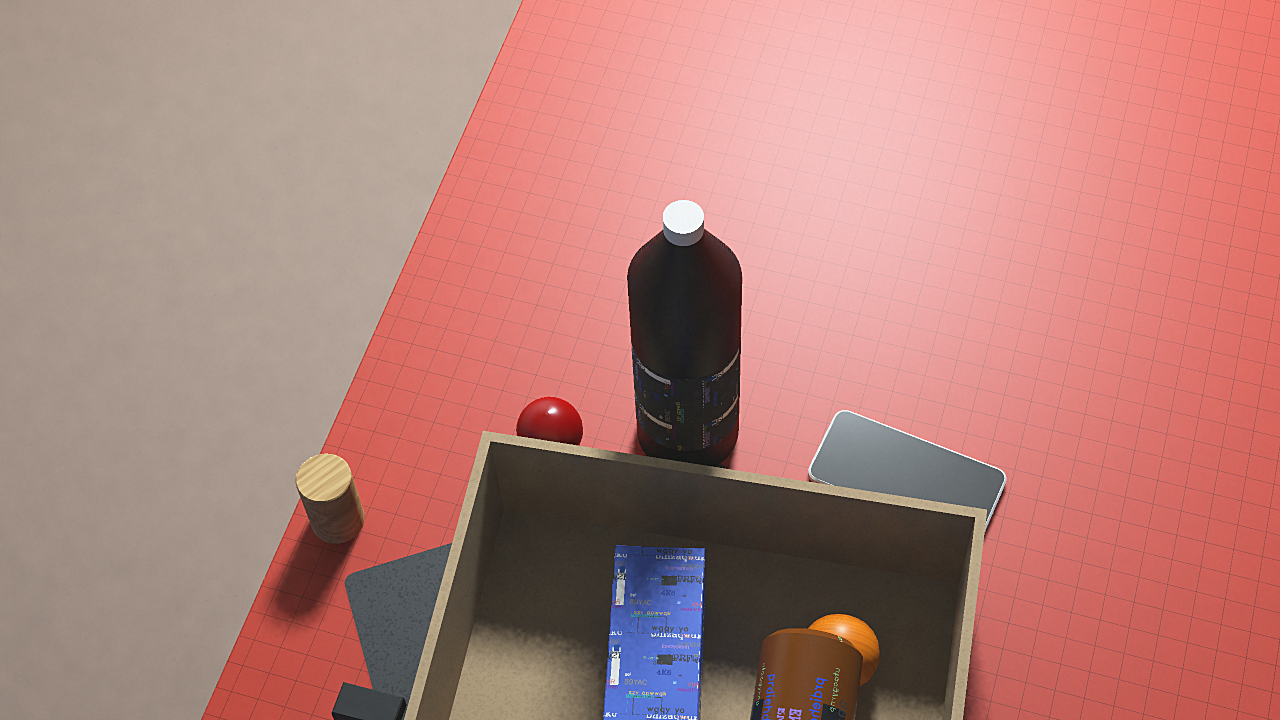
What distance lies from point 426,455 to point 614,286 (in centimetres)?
23.5

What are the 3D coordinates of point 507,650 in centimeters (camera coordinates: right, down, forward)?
(-10.7, 23.5, 159.4)

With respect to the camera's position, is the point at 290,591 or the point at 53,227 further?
the point at 53,227

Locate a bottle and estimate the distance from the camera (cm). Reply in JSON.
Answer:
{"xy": [686, 340], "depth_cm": 149.7}

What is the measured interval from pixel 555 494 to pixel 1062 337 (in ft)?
1.56

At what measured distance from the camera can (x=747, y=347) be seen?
1.74 m

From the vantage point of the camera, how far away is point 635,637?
1.49m

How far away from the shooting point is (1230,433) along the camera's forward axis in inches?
66.21

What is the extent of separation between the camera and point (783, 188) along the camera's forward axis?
183.3 centimetres

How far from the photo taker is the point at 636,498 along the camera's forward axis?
62.88 inches

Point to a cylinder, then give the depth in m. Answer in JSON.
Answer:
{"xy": [330, 498], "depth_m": 1.590}

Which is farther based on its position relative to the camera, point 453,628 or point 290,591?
point 290,591

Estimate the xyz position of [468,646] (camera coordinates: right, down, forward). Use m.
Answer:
(-0.139, 0.232, 1.597)

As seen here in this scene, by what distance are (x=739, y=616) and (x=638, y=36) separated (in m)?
0.63

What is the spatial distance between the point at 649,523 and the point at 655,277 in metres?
0.26

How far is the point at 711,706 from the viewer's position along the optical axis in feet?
5.13

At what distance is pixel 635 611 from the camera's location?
4.935 ft

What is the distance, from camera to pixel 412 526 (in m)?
1.66
